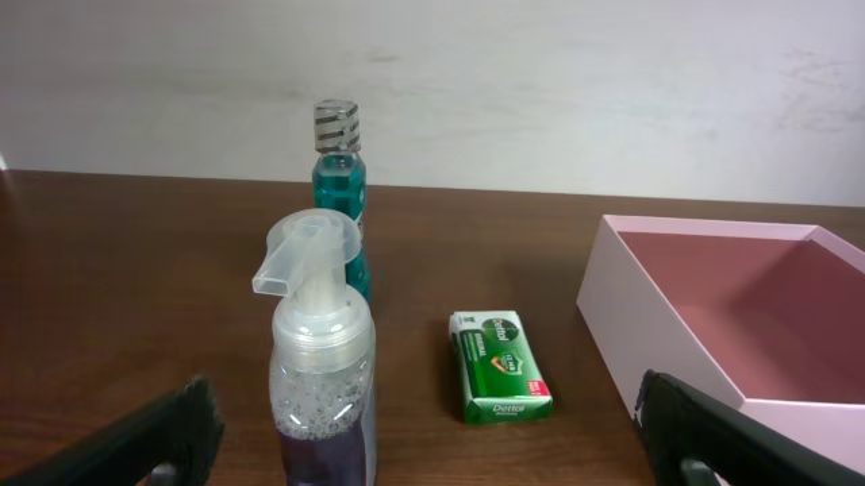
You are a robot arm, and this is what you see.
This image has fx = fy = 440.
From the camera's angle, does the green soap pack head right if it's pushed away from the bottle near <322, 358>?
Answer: yes
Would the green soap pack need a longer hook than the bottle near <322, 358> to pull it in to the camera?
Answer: yes
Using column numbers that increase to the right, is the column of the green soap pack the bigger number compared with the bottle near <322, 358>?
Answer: yes
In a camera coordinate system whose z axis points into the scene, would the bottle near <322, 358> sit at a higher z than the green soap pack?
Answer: no
